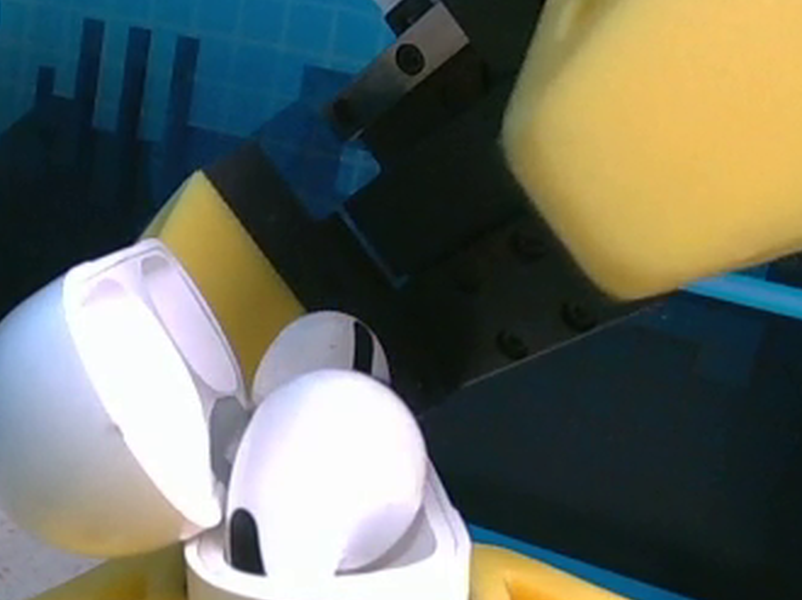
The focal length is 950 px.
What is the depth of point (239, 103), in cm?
71.7
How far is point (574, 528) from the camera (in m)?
0.665
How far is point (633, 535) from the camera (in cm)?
65.1
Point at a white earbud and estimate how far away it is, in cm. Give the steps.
Position in the image: (326, 487)
Opposite edges: (326, 370), (326, 576)
Span in pixels = 576 − 370 = 206 px
Physical span ≈ 1.6 cm
Distance = focal length × physical span / span in pixels = 950 × 1.6 / 206 = 7.4 cm
